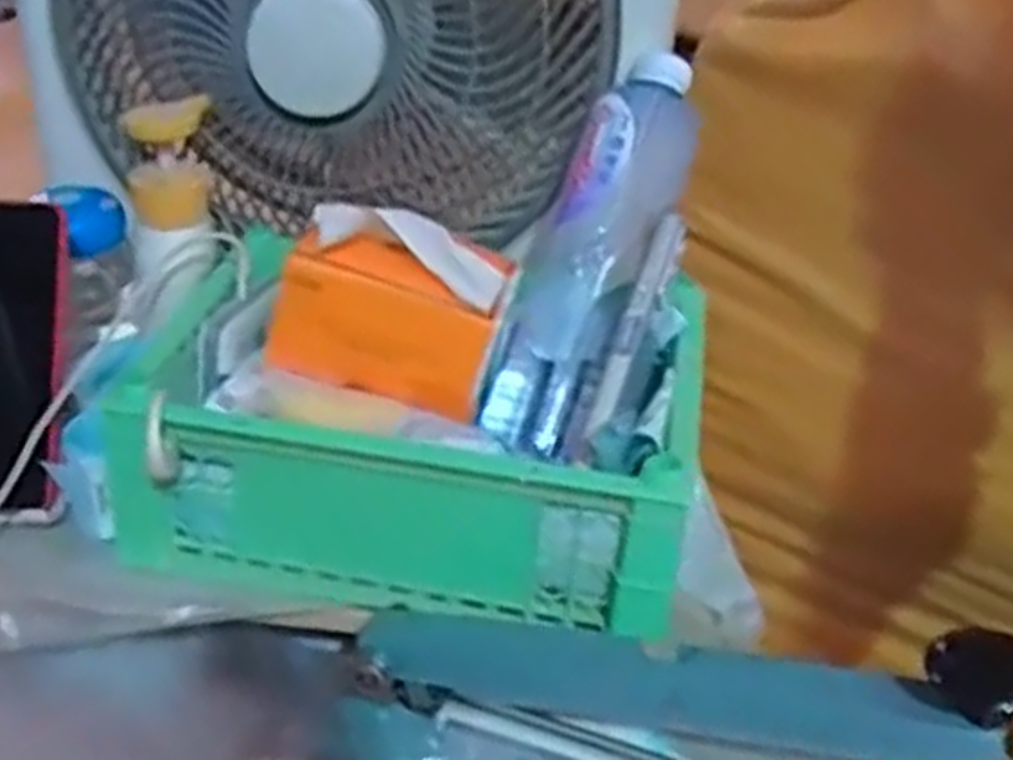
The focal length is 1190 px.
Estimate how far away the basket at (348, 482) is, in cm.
63.0
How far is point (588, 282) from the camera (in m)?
0.60
